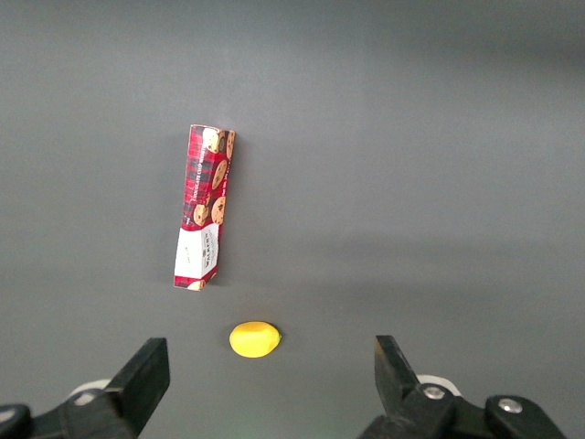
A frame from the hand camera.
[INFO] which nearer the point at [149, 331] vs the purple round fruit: not in view
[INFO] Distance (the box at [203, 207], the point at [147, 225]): 13.1 cm
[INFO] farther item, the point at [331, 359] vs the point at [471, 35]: the point at [331, 359]
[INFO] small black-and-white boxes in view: no
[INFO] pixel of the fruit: [254, 339]
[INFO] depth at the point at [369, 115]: 53.9 cm
